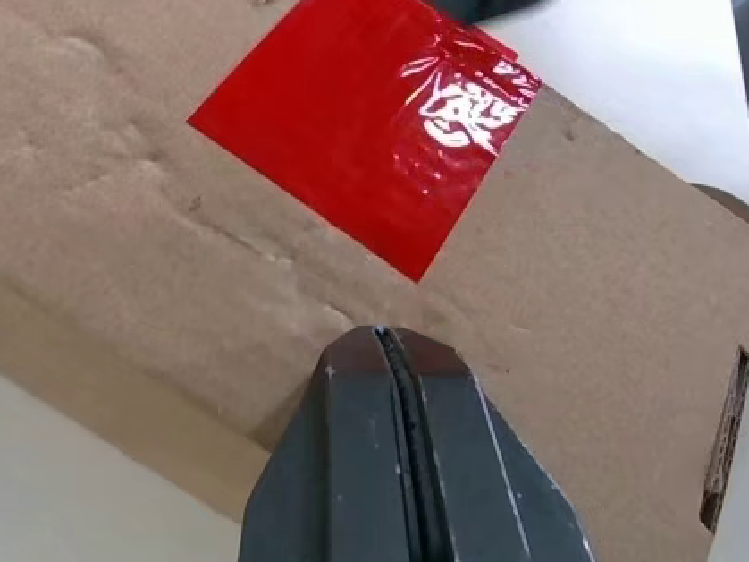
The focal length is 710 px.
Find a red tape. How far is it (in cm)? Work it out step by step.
Position in the image: (361, 106)
Edges: (271, 32), (481, 180)
Apparent size = sqrt((481 - 271)^2 + (180 - 32)^2) = 257 px
Physical size: about 4.3 cm
Depth = focal length * physical size / apparent size = 710 * 4.3 / 257 = 11.9 cm
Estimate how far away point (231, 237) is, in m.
0.100
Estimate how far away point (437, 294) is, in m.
0.107
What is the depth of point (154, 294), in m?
0.094
